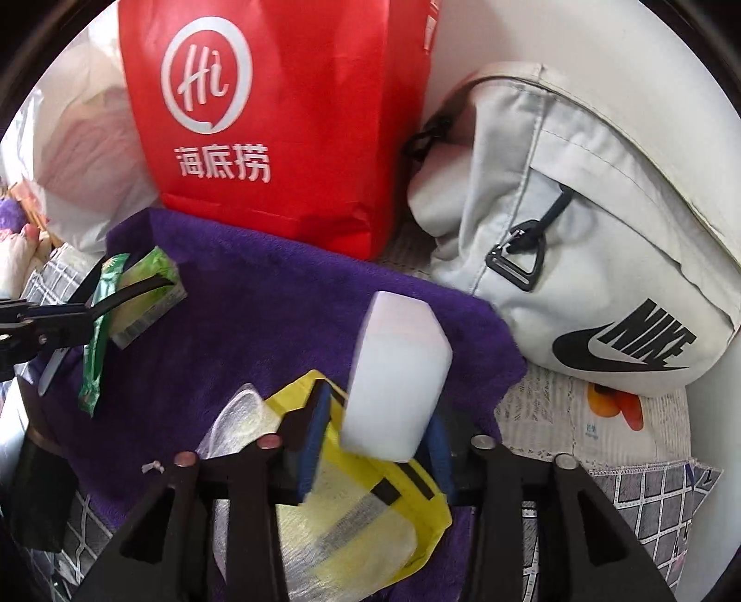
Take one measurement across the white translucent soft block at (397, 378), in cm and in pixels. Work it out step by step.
True size ≈ 3.0 cm
Edge pixels: (352, 367), (441, 390)
Size in pixels = √((441 - 352)² + (390 - 367)²) = 92 px
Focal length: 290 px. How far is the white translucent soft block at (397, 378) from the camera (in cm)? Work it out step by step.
Depth = focal length × true size / size in pixels = 290 × 3.0 / 92 = 9.5 cm
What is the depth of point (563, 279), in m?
0.132
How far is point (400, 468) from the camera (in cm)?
10.7
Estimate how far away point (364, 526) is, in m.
0.089
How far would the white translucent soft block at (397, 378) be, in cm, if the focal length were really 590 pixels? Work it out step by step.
Depth = focal length × true size / size in pixels = 590 × 3.0 / 92 = 19.2 cm
